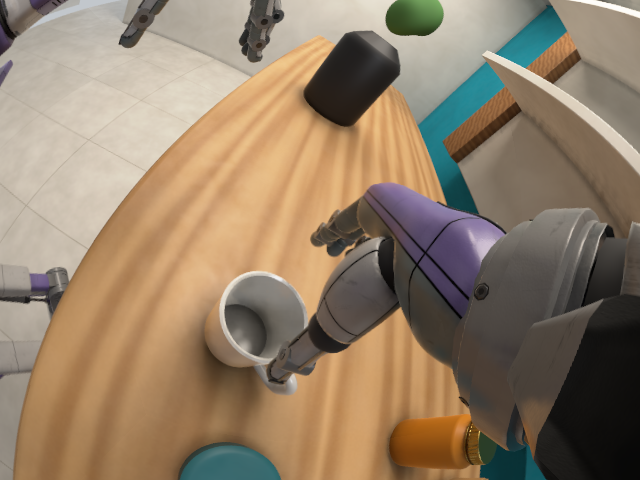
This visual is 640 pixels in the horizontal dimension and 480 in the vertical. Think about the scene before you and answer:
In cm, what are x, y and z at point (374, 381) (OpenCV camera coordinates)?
(7.9, 20.6, 33.1)

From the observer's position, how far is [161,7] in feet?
0.338

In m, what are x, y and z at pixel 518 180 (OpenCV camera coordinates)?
(1.043, -0.313, 1.049)

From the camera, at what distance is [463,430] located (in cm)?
21.8

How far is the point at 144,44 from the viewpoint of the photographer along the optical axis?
1.785 meters

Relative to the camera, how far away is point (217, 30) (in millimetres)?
2034

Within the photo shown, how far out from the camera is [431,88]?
7.643 feet

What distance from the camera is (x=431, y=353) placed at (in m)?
0.065

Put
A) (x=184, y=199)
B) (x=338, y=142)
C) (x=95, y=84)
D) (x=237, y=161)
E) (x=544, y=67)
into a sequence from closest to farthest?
(x=184, y=199) < (x=237, y=161) < (x=338, y=142) < (x=544, y=67) < (x=95, y=84)

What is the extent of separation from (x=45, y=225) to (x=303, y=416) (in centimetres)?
148.4

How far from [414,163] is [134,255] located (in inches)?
36.04

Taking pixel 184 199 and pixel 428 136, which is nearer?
pixel 184 199

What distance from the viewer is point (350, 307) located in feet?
0.305

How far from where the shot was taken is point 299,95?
654 mm

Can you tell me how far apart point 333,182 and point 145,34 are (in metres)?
3.451

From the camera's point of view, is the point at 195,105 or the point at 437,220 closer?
the point at 437,220

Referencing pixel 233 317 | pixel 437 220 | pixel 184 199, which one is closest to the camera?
pixel 437 220

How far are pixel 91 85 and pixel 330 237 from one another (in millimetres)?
2463

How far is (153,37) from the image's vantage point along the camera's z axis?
6.319 ft

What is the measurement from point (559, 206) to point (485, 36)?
227.2cm

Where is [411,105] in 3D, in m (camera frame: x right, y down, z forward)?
(1.045, -1.535, 2.541)

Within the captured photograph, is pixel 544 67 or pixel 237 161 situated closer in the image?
pixel 237 161

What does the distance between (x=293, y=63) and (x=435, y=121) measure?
2.202 meters
